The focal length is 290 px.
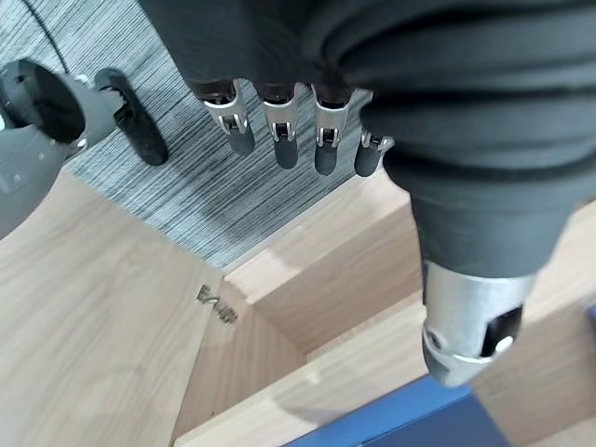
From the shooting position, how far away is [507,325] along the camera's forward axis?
0.066 metres

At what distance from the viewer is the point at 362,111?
0.207 ft

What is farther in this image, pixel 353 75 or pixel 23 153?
pixel 23 153

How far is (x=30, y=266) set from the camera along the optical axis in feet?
1.296

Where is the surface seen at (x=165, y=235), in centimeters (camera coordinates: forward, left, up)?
(64.6, 30.9, 1.2)

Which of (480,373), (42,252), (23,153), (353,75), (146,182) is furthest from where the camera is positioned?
(146,182)

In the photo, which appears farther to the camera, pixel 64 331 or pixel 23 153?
pixel 64 331

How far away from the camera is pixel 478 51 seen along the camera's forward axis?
0.127 feet

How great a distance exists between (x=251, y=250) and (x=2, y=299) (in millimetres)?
426

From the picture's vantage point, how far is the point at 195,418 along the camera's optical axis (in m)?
0.418

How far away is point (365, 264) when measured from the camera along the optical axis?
2.167 feet

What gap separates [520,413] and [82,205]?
760 mm

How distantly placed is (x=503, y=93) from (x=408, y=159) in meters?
0.019

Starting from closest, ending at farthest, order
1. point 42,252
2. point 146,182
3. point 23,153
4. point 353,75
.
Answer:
point 353,75
point 23,153
point 42,252
point 146,182

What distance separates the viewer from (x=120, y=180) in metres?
0.633

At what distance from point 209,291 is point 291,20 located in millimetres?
623

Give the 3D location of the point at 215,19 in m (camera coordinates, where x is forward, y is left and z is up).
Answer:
(0.060, 0.018, 0.046)

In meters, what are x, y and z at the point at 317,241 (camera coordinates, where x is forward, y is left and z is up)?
(0.635, -0.028, -0.003)

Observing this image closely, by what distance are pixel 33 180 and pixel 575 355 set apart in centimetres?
59.0

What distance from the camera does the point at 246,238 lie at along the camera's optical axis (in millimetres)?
700

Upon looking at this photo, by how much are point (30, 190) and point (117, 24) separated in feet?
1.424

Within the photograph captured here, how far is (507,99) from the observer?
1.61 inches
